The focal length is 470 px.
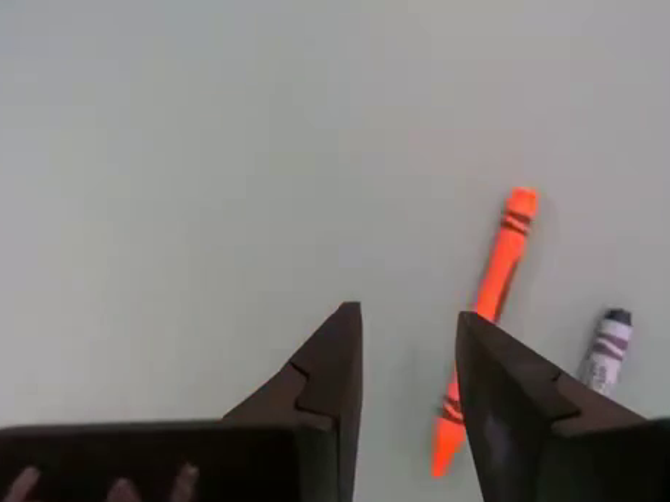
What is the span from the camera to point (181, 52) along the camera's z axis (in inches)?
7.22

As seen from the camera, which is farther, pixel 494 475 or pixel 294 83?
pixel 294 83

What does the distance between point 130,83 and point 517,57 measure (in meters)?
0.144

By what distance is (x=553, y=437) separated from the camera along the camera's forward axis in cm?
6.1

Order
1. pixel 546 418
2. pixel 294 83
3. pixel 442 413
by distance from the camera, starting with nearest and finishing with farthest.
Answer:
pixel 546 418
pixel 442 413
pixel 294 83

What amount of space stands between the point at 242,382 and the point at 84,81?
0.432 ft

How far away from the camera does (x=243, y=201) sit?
171mm

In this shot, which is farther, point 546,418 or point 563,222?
point 563,222

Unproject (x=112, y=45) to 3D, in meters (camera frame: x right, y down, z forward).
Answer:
(-0.087, -0.080, 0.189)

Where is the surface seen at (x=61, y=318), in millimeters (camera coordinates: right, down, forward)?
(-100, 25, 178)

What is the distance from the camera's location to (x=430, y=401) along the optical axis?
151mm

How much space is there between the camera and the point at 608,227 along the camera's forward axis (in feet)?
0.484

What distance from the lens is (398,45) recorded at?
168 millimetres

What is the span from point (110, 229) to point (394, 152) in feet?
0.353

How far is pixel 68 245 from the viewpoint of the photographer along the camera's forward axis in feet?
0.593

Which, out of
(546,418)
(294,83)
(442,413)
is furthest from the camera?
(294,83)

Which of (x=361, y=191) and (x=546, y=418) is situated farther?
(x=361, y=191)

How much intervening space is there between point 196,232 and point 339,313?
9.0 cm

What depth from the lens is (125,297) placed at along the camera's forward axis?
0.174m

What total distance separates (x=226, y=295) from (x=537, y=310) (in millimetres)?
105

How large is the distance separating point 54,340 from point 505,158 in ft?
0.571

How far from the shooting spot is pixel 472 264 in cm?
15.4

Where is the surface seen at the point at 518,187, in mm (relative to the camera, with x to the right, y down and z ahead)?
(62, -21, 154)
